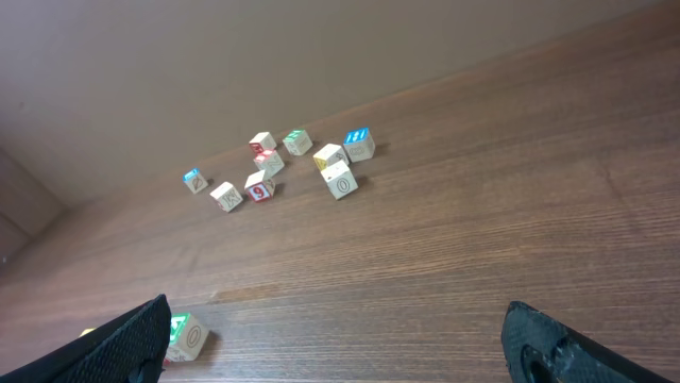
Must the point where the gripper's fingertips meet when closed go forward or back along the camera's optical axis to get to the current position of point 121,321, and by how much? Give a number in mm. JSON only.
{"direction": "back", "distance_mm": 18}

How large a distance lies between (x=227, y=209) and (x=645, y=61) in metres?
0.54

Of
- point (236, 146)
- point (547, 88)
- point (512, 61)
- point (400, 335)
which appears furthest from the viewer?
point (236, 146)

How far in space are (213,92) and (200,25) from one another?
118 millimetres

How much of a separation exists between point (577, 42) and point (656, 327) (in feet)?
1.38

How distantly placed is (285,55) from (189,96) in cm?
21.5

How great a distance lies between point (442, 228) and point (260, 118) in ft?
1.52

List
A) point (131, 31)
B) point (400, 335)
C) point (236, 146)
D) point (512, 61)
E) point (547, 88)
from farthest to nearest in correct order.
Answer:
point (236, 146) > point (131, 31) > point (512, 61) > point (547, 88) > point (400, 335)

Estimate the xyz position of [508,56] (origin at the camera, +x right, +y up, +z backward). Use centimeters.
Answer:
(25.8, 20.0, -51.4)

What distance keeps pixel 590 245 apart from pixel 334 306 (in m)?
0.20

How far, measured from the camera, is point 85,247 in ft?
2.09

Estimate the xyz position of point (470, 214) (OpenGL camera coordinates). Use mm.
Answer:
(119, -21, -308)

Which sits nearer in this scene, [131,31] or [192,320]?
[192,320]

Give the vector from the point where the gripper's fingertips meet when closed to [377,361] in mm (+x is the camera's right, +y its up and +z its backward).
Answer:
(29, -84, -144)

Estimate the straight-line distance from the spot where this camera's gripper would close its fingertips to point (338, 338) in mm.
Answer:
189

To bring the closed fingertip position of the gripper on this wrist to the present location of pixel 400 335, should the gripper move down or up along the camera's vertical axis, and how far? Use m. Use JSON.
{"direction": "down", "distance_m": 0.069}

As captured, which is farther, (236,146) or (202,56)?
(236,146)

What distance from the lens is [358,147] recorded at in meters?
0.45

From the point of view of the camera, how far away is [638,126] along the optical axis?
0.31 m

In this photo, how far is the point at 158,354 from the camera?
89 millimetres

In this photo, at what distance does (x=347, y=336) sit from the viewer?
0.865 ft

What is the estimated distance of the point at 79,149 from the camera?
2.589 ft

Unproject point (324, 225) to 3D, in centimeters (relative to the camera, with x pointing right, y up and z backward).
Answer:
(-1.3, -3.8, -38.3)

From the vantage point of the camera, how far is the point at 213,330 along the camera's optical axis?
1.078 ft

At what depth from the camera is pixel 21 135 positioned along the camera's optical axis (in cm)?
79.0

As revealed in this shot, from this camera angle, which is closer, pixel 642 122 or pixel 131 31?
pixel 642 122

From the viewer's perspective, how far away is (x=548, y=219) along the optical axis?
270 mm
